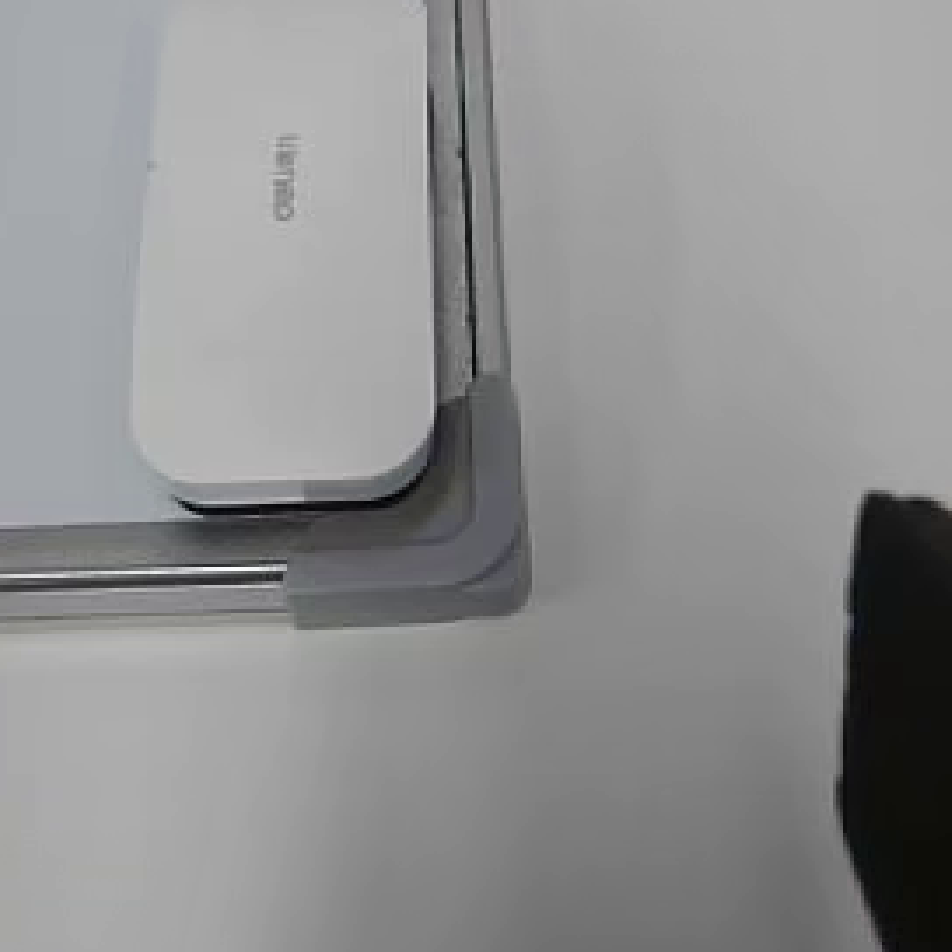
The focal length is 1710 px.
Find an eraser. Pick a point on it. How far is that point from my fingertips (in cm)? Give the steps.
Where the fingertips would meet: at (390, 622), depth ~ 12.1 cm
Eraser: at (288, 243), depth ~ 35.3 cm
Ahead = object depth - fingertip depth = 35.3 - 12.1 = 23.2 cm
Right of the fingertips ~ -2.3 cm
Down from the fingertips ~ -2.9 cm
Straight-line distance = sqrt(ahead**2 + right**2 + down**2) = sqrt(23.2**2 + (-2.3)**2 + (-2.9)**2) = 23.5 cm
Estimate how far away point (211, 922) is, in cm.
32.0
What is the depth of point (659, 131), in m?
0.415
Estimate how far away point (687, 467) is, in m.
0.366
